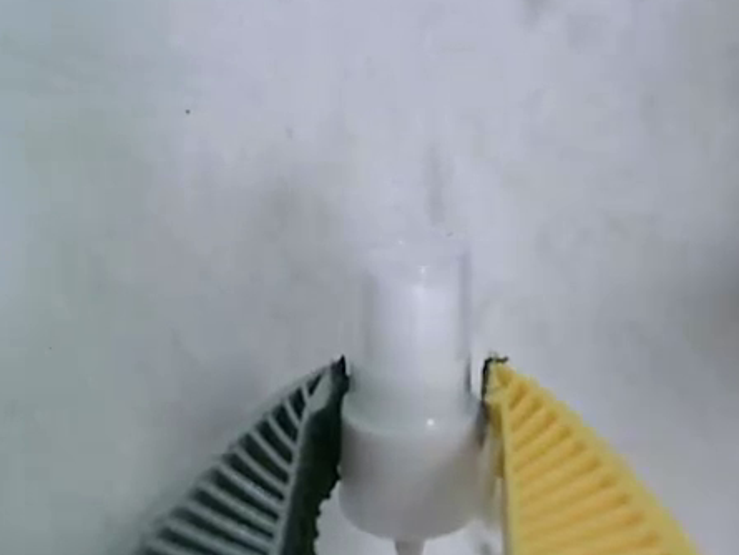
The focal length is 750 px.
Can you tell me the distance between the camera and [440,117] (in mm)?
177

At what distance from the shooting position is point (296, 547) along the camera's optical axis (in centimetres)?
9.7

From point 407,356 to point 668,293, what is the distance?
2.80 inches

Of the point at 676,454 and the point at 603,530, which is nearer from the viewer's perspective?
the point at 603,530

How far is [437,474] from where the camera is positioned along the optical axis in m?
0.120

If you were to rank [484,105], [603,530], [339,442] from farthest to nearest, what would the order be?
[484,105] → [339,442] → [603,530]

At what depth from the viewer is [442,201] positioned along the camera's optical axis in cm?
17.3

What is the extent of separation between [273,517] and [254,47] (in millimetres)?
129

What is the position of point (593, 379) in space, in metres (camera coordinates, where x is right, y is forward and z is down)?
(0.048, 0.159, 0.022)

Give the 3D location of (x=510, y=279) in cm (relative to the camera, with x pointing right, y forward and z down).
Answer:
(3.2, 16.7, 0.1)

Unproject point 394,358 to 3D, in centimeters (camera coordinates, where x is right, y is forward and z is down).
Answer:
(0.4, 12.1, 1.3)

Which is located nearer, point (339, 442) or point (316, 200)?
point (339, 442)

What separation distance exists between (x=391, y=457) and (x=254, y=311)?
0.069m

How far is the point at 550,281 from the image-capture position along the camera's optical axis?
0.165 metres

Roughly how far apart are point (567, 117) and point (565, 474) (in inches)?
3.77

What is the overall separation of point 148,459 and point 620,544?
12.0 centimetres

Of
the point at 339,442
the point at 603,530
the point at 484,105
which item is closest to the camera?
the point at 603,530

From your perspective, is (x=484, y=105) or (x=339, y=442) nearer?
(x=339, y=442)

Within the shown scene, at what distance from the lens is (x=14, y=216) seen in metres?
0.196

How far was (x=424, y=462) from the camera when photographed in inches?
4.69

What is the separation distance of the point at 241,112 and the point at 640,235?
10.0 centimetres

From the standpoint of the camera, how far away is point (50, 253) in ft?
0.629

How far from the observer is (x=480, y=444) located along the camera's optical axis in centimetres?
12.3
